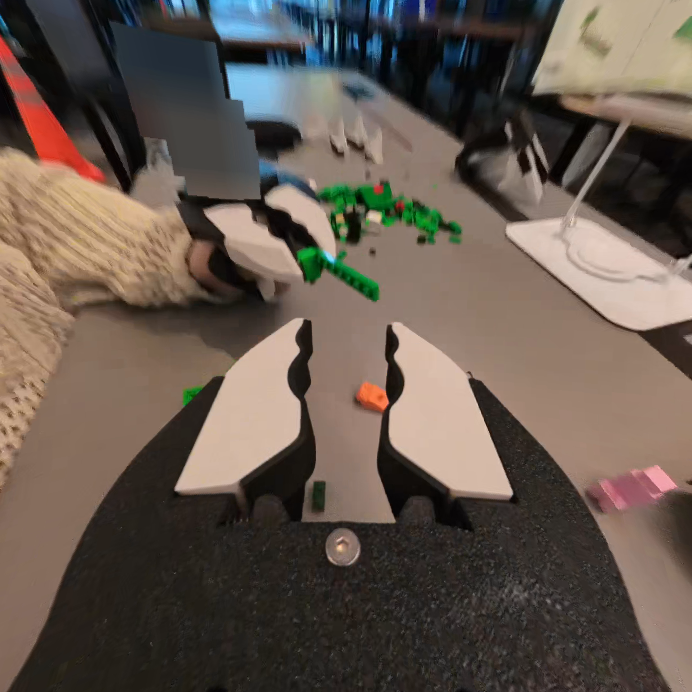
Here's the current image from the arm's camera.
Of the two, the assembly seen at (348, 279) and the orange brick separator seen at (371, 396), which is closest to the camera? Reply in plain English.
Measured from the camera, the closer of the assembly seen at (348, 279) and the orange brick separator seen at (371, 396) is the assembly.
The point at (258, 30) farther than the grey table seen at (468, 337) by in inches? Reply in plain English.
Relative to the camera, the point at (258, 30) is deeper than the grey table seen at (468, 337) by 74.4 inches.
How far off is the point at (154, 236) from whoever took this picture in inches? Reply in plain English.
The scene depth at the point at (154, 236) is 10.8 inches.
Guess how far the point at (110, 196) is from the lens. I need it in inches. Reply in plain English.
The distance between the camera and the point at (110, 196) comes out to 11.7 inches.
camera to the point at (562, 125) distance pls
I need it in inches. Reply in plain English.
The distance from the camera to the point at (562, 125) is 144.9 inches.
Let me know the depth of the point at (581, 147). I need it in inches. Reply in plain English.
Measured from the camera, the point at (581, 147) is 75.6 inches away.
